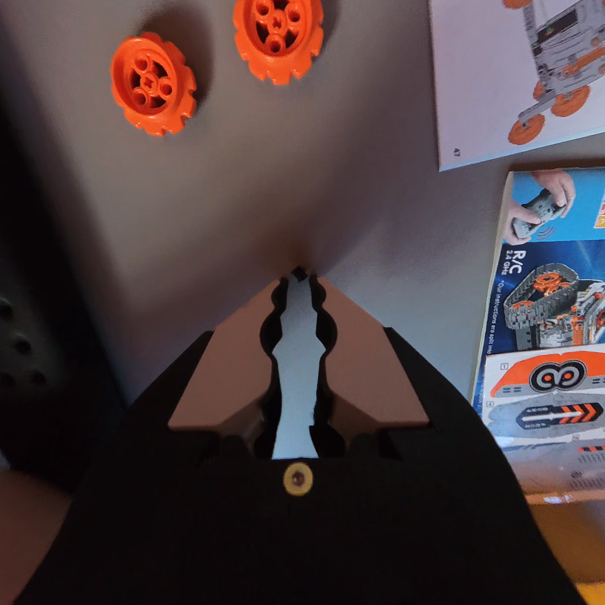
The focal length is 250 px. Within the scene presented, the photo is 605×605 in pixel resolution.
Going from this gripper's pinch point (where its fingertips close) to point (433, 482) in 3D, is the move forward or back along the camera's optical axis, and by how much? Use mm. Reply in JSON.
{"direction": "back", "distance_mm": 103}

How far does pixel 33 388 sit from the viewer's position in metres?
0.16

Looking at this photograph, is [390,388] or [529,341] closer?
[390,388]

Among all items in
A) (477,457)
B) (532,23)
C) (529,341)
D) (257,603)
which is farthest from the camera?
(529,341)

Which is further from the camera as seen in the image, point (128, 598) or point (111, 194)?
point (111, 194)

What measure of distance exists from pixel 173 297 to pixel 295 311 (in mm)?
78

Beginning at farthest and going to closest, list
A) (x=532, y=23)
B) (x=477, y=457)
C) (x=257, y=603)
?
(x=532, y=23)
(x=477, y=457)
(x=257, y=603)

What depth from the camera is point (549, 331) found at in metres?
0.15

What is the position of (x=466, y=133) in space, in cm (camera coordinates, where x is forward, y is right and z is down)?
(12.9, 8.4, -8.6)

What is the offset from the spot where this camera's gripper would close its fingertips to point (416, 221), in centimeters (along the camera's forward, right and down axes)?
(-1.0, 6.6, -3.3)

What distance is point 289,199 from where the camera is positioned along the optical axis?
14.3cm

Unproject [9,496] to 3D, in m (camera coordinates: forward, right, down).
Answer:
(0.166, -0.191, 0.127)

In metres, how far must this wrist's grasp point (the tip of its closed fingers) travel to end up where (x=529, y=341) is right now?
0.15

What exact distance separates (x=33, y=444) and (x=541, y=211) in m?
0.34

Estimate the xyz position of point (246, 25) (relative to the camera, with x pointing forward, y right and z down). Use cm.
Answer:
(11.0, -2.4, -12.0)

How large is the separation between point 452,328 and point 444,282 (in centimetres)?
3.1

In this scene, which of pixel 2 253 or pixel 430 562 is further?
pixel 2 253

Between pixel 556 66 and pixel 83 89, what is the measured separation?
234 millimetres

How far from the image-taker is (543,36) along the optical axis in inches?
4.61

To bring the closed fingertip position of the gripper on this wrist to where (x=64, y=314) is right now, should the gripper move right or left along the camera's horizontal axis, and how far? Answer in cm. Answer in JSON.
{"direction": "left", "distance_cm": 13.9}

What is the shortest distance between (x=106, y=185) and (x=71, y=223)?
0.108ft

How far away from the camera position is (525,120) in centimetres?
12.7

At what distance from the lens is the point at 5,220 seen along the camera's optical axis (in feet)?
0.43

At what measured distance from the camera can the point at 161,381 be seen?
0.07 metres

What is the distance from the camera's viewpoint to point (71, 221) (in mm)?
150

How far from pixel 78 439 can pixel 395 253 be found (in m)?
0.24

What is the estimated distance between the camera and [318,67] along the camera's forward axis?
125 mm
